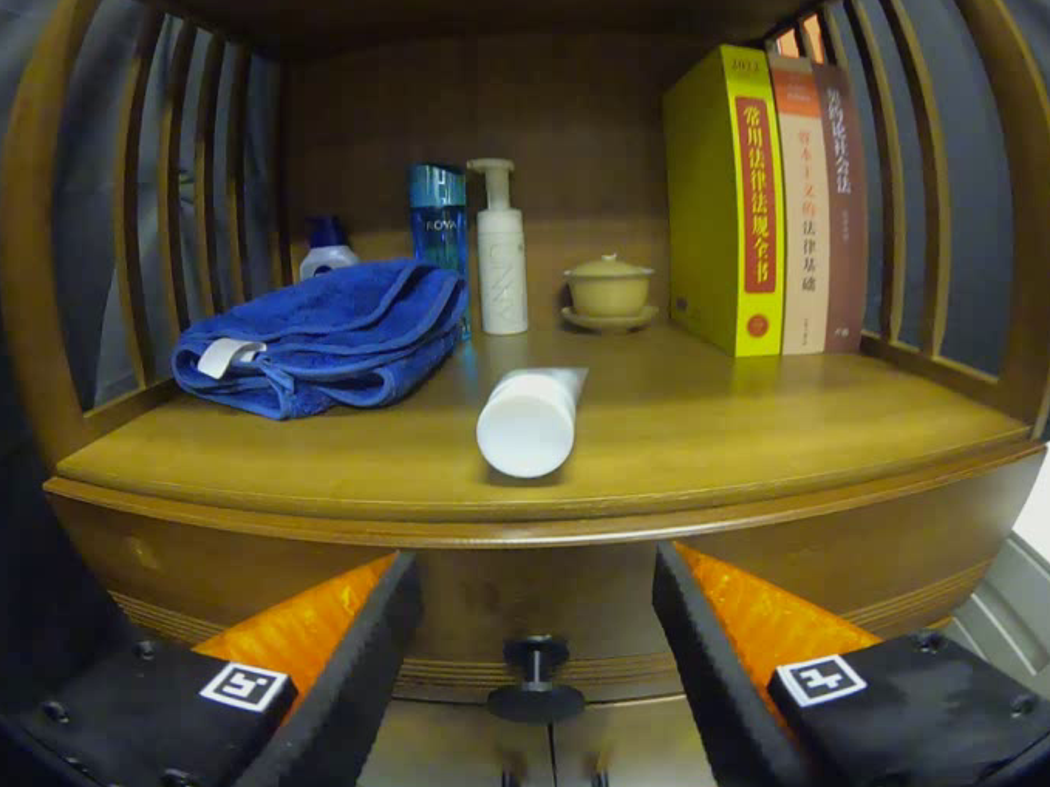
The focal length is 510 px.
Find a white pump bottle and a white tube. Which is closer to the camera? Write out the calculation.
White pump bottle: at (500, 248), depth: about 46.1 cm
White tube: at (528, 416), depth: about 18.0 cm
Depths: 18.0 < 46.1
Answer: white tube
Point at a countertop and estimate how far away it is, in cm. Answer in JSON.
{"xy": [775, 435], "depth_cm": 21.9}
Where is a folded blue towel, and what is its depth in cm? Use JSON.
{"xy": [325, 336], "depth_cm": 27.8}
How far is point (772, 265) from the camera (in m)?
0.35
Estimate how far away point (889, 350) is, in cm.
32.0
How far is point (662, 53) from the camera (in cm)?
45.6
